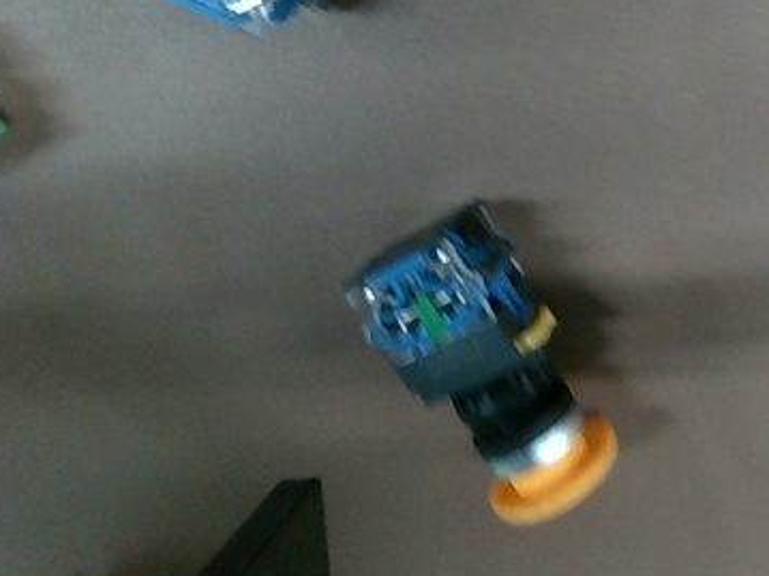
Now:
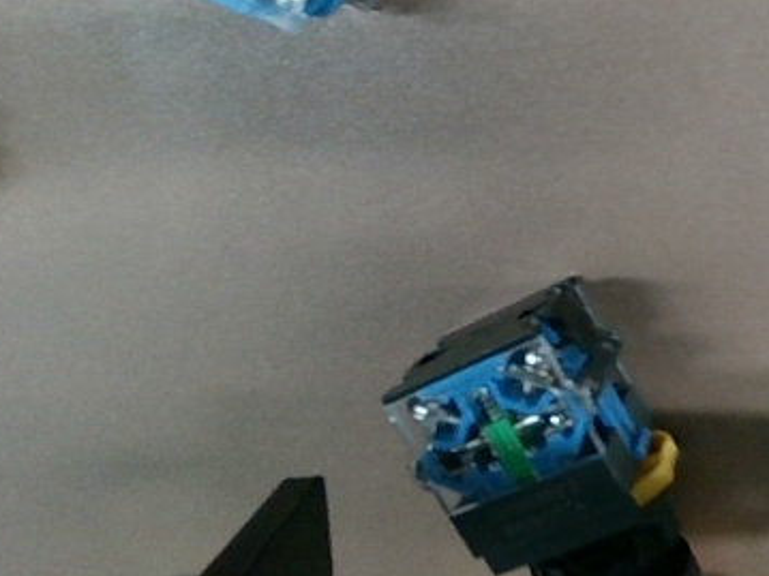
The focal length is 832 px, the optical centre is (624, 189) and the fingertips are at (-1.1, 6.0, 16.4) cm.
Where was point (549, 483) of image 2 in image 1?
[460, 342]
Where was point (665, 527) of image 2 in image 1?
[543, 371]
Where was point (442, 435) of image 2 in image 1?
[385, 311]
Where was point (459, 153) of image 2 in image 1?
[390, 112]
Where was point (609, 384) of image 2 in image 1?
[501, 273]
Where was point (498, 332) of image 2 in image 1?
[421, 239]
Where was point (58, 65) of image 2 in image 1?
[91, 53]
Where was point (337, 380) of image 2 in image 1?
[311, 275]
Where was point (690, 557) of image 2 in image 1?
[566, 390]
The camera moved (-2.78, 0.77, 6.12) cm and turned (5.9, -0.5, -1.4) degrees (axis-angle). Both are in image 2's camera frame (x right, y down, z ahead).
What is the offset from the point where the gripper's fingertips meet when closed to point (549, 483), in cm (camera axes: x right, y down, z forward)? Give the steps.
Match in image 1: (460, 342)
Lens distortion: small
Corrected for the turn = (460, 342) rotated by (-5.9, 0.5, 1.4) degrees = (459, 428)
Parallax in x = 459 - 549 = -90 px
Pixels from centre = 459 - 624 = -165 px
Depth = (focal length * move right - pixels from centre * move ahead) / parallax = (832 * (-2.78) - (-165) * 6.12) / (-90) = (-2312.96 - (-1009.8)) / (-90) = -1303.16 / (-90) = 14.5 cm
Right of the camera = (x - centre x) * depth / focal length = (549 - 624) * 14.5 / 832 = -1.3 cm
Down from the camera = (y - centre y) * depth / focal length = (483 - 189) * 14.5 / 832 = 5.1 cm
From the fingertips = (right, down, depth) - fingertips = (-1.3, 5.1, 14.5) - (-1.1, 6.0, 16.4) = (-0.2, -0.9, -1.9) cm
Would the fingertips close on that exact spot? maybe
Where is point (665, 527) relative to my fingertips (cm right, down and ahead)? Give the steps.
Match in image 1: (543, 371)
Lens distortion: small
Corrected for the turn = (543, 371) rotated by (-5.9, 0.5, 1.4) degrees = (543, 461)
Parallax in x = 543 - 665 = -122 px
Pixels from centre = 543 - 624 = -81 px
Depth = (focal length * move right - pixels from centre * move ahead) / parallax = (832 * (-2.78) - (-81) * 6.12) / (-122) = (-2312.96 - (-495.72)) / (-122) = -1817.24 / (-122) = 14.9 cm
Right of the camera = (x - centre x) * depth / focal length = (665 - 624) * 14.9 / 832 = 0.7 cm
Down from the camera = (y - centre y) * depth / focal length = (527 - 189) * 14.9 / 832 = 6.1 cm
From the fingertips = (right, down, depth) - fingertips = (0.7, 6.1, 14.9) - (-1.1, 6.0, 16.4) = (1.8, 0.1, -1.5) cm
Would the fingertips close on that exact spot? yes
